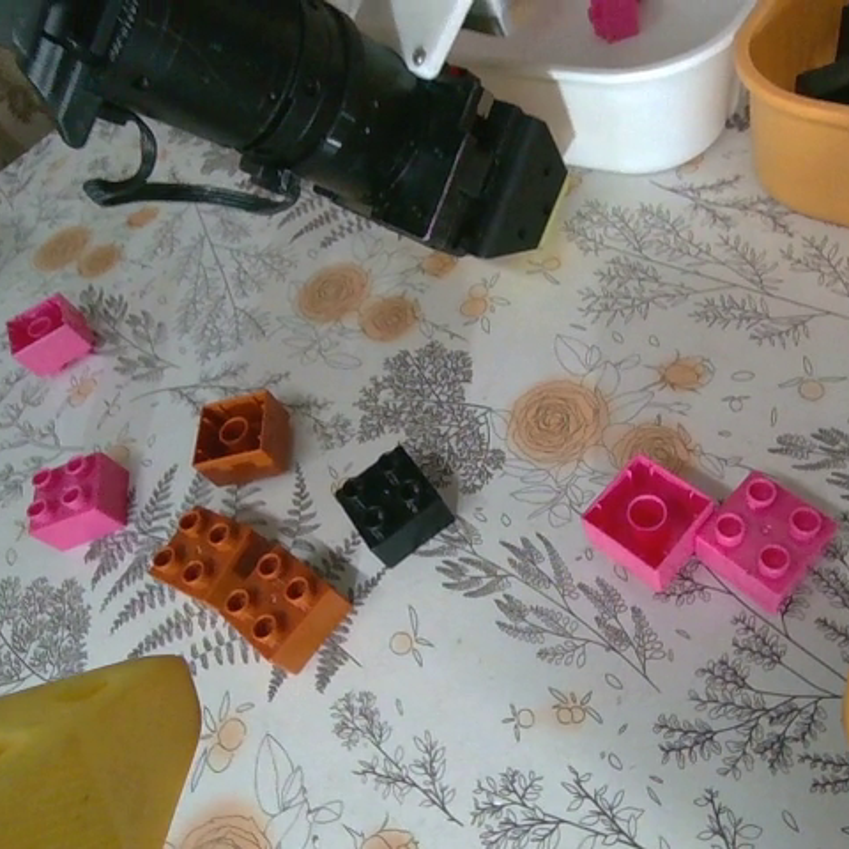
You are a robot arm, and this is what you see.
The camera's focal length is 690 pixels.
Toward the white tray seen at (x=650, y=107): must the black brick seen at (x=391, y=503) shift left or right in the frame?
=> Right
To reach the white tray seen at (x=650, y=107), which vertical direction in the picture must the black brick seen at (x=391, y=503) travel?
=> Up
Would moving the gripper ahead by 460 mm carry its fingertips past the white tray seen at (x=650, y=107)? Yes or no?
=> Yes
